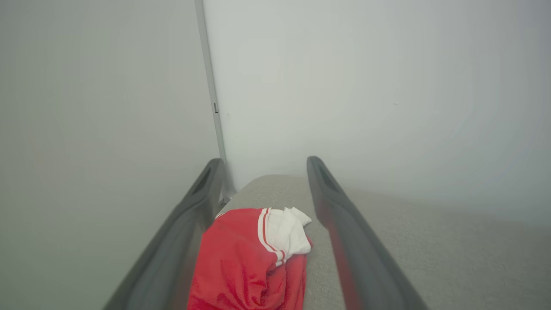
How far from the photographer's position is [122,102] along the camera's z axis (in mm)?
477

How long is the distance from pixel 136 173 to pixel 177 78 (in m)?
0.285

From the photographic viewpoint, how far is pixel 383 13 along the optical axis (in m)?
0.474

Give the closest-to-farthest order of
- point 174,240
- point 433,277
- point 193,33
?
1. point 174,240
2. point 433,277
3. point 193,33

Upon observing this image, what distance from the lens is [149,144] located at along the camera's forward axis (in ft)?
1.813

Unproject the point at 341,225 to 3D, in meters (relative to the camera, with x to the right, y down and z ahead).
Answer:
(0.022, 0.025, 0.069)

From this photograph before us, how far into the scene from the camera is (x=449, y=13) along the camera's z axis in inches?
16.71

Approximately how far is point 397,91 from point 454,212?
0.298 m

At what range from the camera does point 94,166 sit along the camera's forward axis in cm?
44.1

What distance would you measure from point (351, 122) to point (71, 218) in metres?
0.696

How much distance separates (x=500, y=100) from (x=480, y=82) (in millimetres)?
62

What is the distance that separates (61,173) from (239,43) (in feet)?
1.805

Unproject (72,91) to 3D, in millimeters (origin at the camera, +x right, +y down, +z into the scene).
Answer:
(-388, -109, 389)

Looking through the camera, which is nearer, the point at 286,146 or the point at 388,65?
the point at 388,65

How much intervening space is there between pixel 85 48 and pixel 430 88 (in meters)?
0.750

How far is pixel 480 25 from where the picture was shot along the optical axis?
408 millimetres

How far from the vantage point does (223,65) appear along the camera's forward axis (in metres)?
0.705

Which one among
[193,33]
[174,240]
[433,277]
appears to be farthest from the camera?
[193,33]

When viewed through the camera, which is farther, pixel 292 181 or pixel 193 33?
pixel 193 33

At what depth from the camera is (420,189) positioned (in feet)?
1.905

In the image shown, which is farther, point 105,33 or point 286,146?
point 286,146

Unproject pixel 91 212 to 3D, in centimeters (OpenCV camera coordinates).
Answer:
(-39.9, 14.1, 44.6)

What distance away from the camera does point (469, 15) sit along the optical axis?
16.17 inches
